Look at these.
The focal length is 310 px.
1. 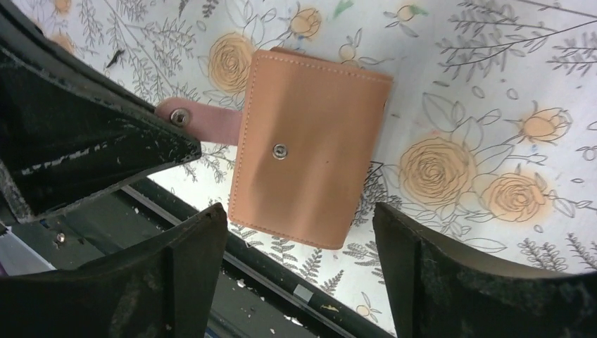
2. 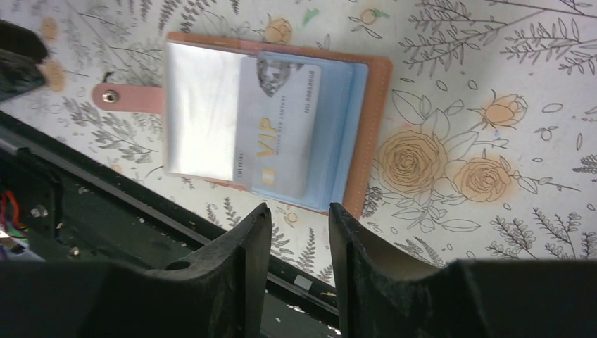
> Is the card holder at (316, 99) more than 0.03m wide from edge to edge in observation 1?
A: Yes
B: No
A
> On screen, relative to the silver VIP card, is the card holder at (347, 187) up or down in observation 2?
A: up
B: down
B
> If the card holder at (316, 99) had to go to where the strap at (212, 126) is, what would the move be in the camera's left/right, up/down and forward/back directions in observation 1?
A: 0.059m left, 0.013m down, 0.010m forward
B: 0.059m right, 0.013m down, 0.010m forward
A
